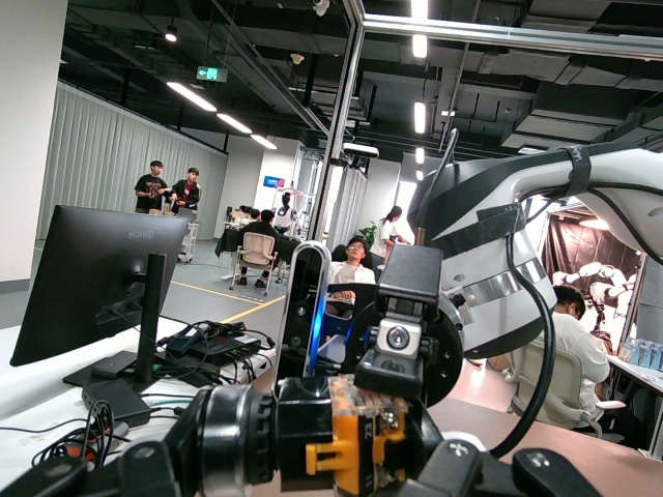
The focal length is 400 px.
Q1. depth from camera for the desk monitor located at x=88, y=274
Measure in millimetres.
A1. 852 mm

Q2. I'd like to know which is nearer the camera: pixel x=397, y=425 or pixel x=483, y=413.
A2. pixel x=397, y=425

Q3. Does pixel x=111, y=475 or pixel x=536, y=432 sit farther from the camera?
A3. pixel x=536, y=432

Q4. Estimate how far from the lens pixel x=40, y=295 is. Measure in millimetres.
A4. 748 mm

